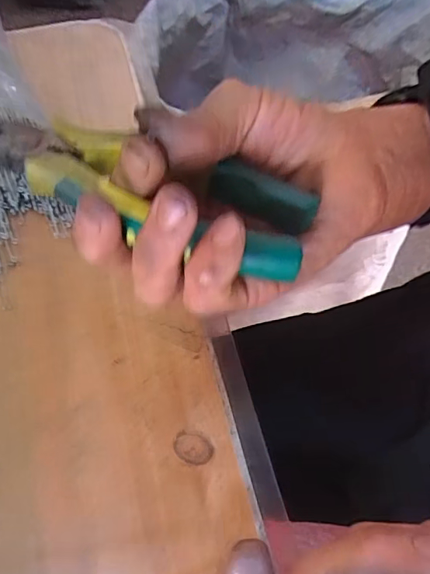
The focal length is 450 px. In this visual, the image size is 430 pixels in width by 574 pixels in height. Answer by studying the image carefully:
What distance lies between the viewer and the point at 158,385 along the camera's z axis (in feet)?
0.791

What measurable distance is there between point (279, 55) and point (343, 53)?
78 millimetres

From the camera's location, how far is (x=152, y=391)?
0.239 m

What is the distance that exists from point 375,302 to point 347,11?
0.372m

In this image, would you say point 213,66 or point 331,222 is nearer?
point 331,222

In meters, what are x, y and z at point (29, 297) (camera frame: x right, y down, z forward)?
(-0.111, 0.008, 0.259)

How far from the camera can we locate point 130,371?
0.243 m

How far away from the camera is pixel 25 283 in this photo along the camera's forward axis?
0.263m

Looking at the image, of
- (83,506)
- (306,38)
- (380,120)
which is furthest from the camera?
(306,38)

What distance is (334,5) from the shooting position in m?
0.610

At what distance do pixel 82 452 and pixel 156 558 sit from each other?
6.4 cm

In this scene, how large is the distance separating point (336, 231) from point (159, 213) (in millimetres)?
84

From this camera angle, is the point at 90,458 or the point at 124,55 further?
the point at 124,55

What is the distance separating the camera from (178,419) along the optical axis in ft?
0.763

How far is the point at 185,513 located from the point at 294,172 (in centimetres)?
16.3

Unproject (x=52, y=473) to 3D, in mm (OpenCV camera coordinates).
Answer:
(-83, 96, 206)

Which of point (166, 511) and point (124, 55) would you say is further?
point (124, 55)

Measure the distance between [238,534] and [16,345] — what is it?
15.7cm

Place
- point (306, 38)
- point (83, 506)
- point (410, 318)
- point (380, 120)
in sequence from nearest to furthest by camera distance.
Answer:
1. point (83, 506)
2. point (380, 120)
3. point (410, 318)
4. point (306, 38)

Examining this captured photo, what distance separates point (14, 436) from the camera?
0.214m

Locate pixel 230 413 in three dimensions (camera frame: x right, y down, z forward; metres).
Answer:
(0.007, 0.070, 0.238)

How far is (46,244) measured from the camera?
0.913 ft

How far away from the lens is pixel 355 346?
0.362 meters
